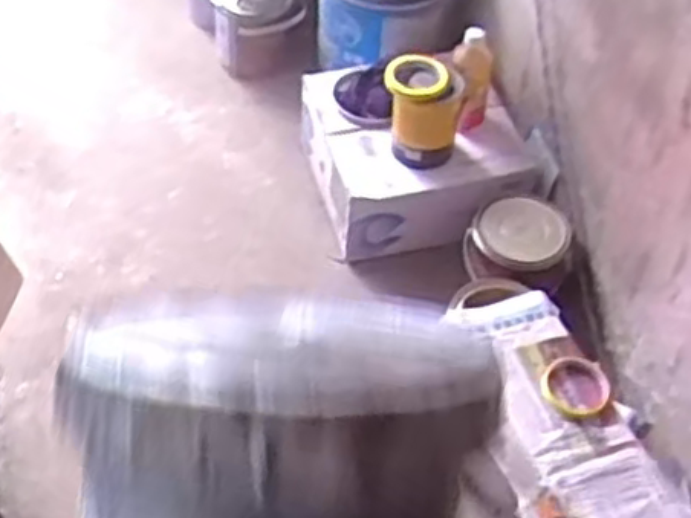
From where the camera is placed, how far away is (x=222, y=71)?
2.10 meters

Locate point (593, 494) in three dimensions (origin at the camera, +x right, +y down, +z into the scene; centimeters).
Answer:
(30.4, 28.8, 120.0)

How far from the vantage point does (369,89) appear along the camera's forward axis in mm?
1781

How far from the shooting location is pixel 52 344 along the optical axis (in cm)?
160.3

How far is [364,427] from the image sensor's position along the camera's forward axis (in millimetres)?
175

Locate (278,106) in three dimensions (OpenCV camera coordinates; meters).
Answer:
(-0.138, -0.317, 2.040)

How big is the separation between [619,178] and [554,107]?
0.21m

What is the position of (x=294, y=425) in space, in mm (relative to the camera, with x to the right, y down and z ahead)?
(-9, 29, 173)

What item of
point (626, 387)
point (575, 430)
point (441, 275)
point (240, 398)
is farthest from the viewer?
point (441, 275)

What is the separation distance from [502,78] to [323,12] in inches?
15.71

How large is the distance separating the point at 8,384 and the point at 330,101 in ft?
2.42

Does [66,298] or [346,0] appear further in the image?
[346,0]

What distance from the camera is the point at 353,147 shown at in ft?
5.59

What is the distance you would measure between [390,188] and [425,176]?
0.246ft

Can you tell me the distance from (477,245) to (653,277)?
277 mm

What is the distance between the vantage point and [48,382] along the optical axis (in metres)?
1.54

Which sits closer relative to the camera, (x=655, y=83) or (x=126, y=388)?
(x=126, y=388)

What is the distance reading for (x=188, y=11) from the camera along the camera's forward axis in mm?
2170

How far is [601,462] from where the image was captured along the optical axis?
1.22m

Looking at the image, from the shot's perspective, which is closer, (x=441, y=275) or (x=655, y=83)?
(x=655, y=83)

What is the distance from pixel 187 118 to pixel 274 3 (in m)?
0.30

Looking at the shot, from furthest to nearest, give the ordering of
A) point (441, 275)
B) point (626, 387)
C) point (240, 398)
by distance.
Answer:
point (441, 275) → point (626, 387) → point (240, 398)

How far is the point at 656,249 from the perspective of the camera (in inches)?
55.58
